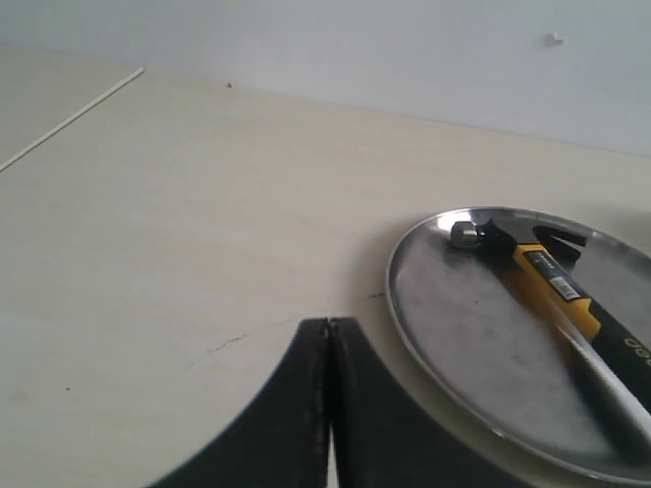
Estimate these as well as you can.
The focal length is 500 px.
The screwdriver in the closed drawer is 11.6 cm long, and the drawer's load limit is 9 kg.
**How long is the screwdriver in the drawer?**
The screwdriver in the drawer is 11.6 cm long.

**Next, the distance between the spot at pixel 533,143 and the spot at pixel 510,442.**
approx 45 cm

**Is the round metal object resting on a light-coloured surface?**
Yes, it is resting on a light-coloured surface.

**how far away is the hammer at pixel 549,283 from the plate at pixel 459,336**
About 9 cm.

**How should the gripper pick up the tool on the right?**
Grip it firmly around the handle and lift slowly, since the head may make it tip.

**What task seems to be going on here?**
Moving a hammer onto or off a tray

**Compute the depth of the plate at pixel 459,336 in camera coordinates.**
Roughly 36 cm from the viewpoint.

